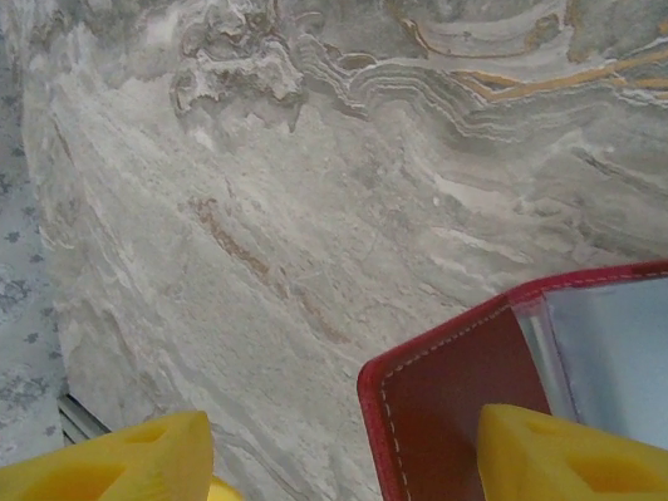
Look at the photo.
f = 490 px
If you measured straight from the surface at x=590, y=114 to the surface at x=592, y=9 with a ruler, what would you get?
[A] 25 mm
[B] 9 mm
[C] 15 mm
A

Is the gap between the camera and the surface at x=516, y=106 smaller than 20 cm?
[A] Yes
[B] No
A

